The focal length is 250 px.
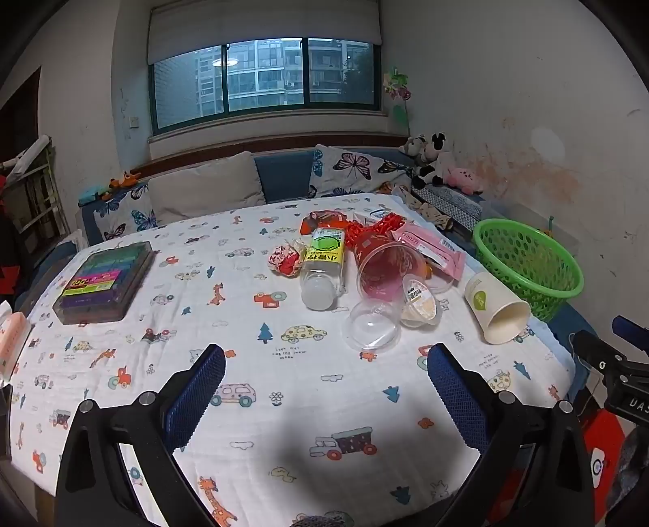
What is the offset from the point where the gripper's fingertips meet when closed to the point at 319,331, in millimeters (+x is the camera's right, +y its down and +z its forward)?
(-5, 31, 162)

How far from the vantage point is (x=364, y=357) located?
259mm

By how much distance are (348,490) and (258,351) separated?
17.6 centimetres

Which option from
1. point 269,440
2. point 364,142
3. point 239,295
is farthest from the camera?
point 364,142

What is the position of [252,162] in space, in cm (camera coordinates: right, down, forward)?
(-37.4, -59.2, 117.7)

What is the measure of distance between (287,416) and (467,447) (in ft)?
0.566

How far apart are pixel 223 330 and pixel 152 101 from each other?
7.605ft

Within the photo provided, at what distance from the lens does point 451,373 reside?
0.083 metres

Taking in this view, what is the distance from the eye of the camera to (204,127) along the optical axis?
155.8 cm

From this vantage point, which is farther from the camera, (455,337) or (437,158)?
(437,158)

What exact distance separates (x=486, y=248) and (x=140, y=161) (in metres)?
2.108

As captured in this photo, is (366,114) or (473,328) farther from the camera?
(366,114)

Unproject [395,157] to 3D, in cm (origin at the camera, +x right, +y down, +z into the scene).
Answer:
(44.5, -73.4, 138.8)

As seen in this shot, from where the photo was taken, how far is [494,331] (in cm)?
26.9

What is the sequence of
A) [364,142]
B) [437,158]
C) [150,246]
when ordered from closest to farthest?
1. [150,246]
2. [437,158]
3. [364,142]

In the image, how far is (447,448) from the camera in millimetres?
164

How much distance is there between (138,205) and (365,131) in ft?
6.041

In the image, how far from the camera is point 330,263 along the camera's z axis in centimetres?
33.3

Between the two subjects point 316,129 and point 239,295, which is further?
point 316,129

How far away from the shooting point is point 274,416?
0.202 metres

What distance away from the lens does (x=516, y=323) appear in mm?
254

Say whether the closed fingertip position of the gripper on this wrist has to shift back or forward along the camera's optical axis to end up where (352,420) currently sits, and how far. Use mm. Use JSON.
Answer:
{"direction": "forward", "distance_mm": 69}

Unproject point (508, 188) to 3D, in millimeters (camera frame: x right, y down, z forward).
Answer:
(933, -442, 955)

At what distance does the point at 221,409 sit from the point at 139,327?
19.9cm

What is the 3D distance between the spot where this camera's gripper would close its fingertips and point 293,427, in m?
0.122

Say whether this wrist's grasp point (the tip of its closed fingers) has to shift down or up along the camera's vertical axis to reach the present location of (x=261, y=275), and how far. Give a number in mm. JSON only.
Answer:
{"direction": "up", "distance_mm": 36}

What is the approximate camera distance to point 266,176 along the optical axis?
1.272 meters
